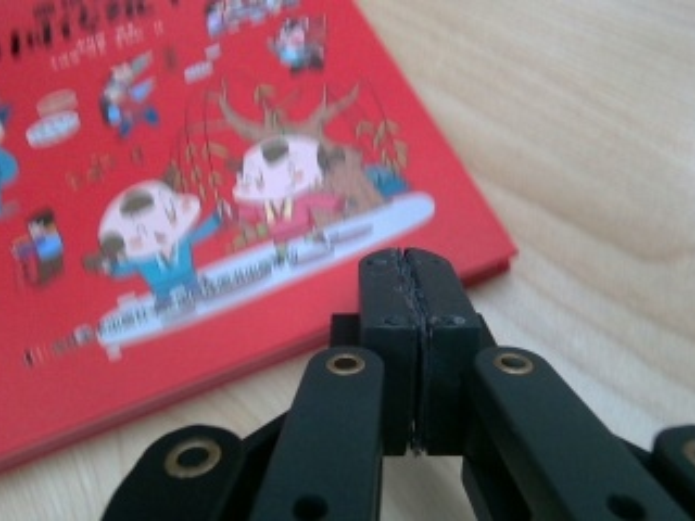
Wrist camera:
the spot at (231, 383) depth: 11.5 centimetres
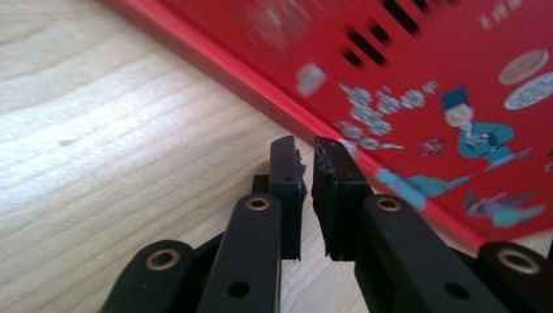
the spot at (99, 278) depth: 7.9 centimetres
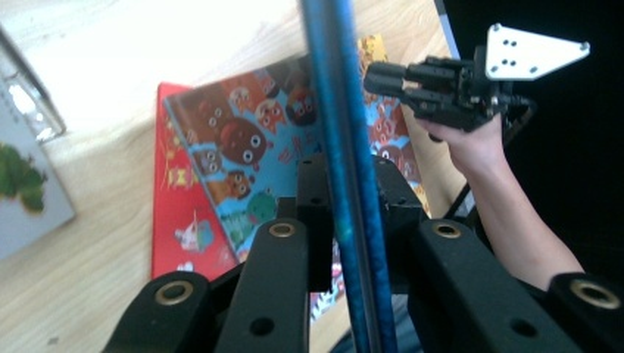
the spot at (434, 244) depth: 6.8 centimetres
